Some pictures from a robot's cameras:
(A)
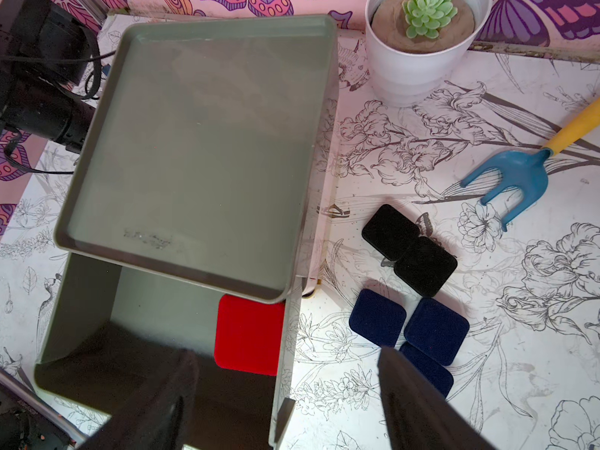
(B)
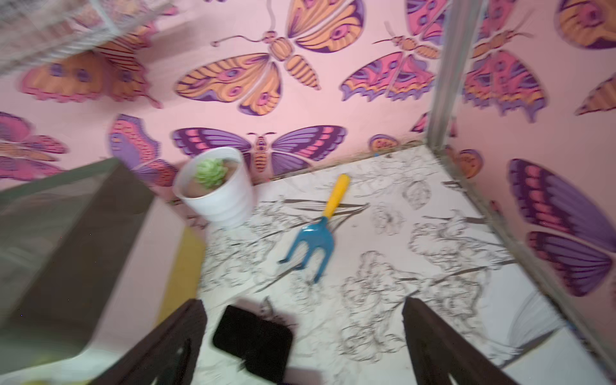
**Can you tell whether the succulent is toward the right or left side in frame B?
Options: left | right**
left

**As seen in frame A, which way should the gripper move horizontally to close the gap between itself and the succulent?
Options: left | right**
right

